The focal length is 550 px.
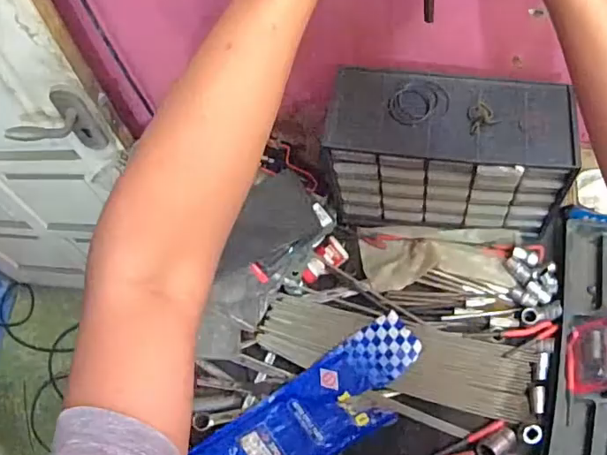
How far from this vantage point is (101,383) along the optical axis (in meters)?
0.258

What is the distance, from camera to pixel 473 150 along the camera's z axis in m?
0.589

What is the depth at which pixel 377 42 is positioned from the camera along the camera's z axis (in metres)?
0.650

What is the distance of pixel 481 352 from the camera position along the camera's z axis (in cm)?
67.3

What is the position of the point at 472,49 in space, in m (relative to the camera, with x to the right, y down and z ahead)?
(0.209, -0.216, 0.625)

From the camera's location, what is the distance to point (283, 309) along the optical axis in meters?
0.724

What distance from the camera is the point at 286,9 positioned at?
0.313m

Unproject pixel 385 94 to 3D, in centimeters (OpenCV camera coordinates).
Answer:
(9.6, -15.5, 62.2)

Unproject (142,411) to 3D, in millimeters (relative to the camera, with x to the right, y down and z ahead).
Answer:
(-80, 93, 251)

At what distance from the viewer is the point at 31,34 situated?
618 millimetres

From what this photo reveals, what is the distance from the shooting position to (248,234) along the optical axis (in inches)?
28.89

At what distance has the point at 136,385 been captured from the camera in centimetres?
25.7
